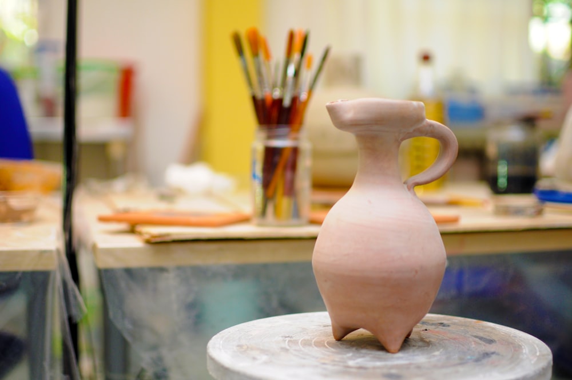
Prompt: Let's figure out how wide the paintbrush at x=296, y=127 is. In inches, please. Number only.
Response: 0.4

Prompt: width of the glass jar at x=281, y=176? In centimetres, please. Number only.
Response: 7.3

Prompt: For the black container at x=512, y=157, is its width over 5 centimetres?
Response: yep

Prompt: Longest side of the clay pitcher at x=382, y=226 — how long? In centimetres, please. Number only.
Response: 22.1

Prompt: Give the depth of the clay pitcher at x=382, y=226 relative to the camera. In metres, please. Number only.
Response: 0.840

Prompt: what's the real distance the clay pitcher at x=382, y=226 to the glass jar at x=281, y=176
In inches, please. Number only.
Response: 14.0

